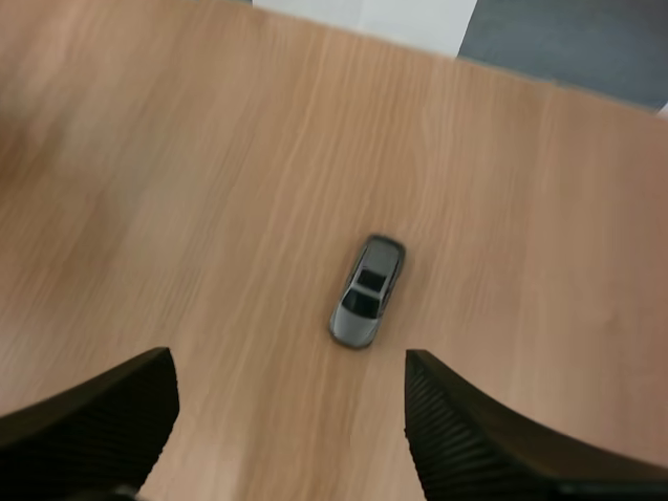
Prompt: The car @ (365, 288) to point (499, 86), how far (cm)? Leave out the unit.
Response: 19.0

Prompt: Ranking the car @ (365, 288) and point (516, 40) by distance from the camera, which comes out farther?
Response: point (516, 40)

Prompt: Depth check: is point (74, 397) in front of point (638, 112) from the camera's point of view?
Response: Yep

Prompt: For the log: distance between point (364, 48) and point (638, 112) (cm)? Leave out the unit.
Response: 20.6

Prompt: Find the depth of point (125, 30). Measure in cm. Leave out the unit.
Response: 28.5

Prompt: What's the depth of point (499, 86) in this frame (cm)? Leave out the unit.
Response: 29.4

Prompt: What distance separates point (541, 45) from the camera (cm)? Leave out the unit.
Response: 28.3

